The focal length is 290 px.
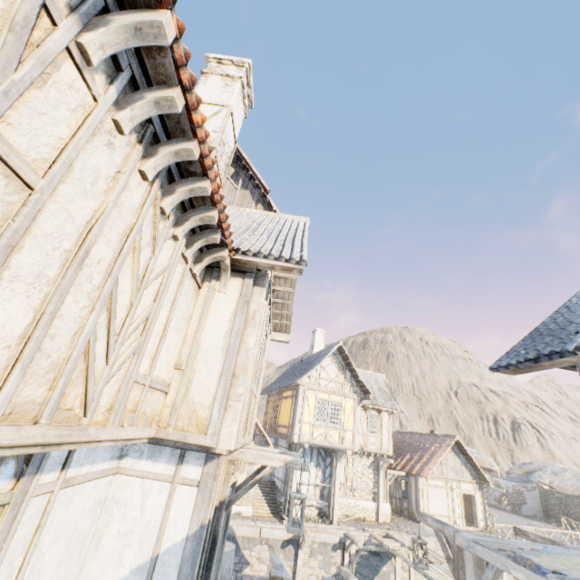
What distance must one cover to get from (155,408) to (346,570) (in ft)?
39.6

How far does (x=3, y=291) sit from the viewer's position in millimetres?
1702

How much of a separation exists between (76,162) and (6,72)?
24.3 inches

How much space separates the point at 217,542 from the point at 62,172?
553 cm

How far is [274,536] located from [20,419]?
54.7 ft

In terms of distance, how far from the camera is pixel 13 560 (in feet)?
9.18

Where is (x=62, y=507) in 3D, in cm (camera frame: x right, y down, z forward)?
(-265, 254, 338)

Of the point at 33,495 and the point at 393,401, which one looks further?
the point at 393,401

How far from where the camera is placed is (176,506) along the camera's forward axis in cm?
432

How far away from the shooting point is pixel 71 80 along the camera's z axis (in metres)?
1.93

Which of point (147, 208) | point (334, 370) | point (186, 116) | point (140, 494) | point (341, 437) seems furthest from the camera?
point (334, 370)

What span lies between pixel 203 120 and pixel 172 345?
308 cm

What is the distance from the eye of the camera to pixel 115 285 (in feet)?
8.87

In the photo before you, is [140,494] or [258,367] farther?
[258,367]

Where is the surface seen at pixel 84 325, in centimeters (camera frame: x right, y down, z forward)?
(-171, 30, 242)

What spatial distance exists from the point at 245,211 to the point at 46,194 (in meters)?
6.81

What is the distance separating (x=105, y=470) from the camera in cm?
411

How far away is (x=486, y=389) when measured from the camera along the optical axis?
248ft

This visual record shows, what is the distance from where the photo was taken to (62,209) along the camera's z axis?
2.02 m

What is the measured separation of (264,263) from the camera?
5.11 meters

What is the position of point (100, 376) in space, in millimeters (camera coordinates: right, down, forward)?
(-1795, 818, 2742)

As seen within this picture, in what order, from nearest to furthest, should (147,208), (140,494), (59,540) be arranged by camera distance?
(147,208), (59,540), (140,494)

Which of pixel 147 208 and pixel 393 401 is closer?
pixel 147 208
